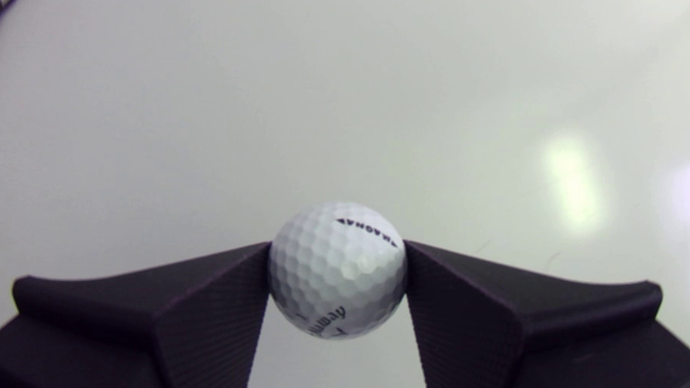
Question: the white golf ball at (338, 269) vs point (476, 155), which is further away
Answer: Probably point (476, 155).

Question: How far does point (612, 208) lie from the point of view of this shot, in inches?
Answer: Close to 9.7 inches.

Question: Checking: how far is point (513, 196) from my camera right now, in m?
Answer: Somewhere near 0.245 metres.

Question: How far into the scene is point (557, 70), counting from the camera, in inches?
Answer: It's 10.6 inches away.

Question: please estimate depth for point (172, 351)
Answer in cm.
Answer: Looks like 5.6 centimetres.

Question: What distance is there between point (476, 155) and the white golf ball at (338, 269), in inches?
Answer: Around 7.1 inches, point to point.

